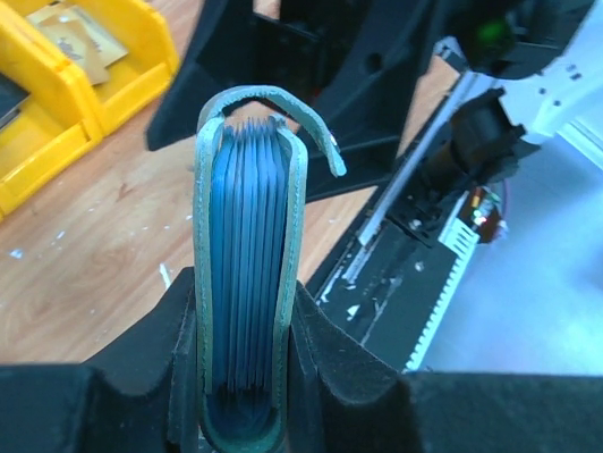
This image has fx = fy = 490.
Looking at the spot at pixel 353,99 and the spot at pixel 269,263, what sits nearer the lens is the spot at pixel 269,263.
The camera is separated from the spot at pixel 525,177 by 73 centimetres.
The spot at pixel 132,101 appears at a camera distance of 48 centimetres.
Between the spot at pixel 401,43 and the spot at pixel 73,192, the one more in the foreground is the spot at pixel 401,43.
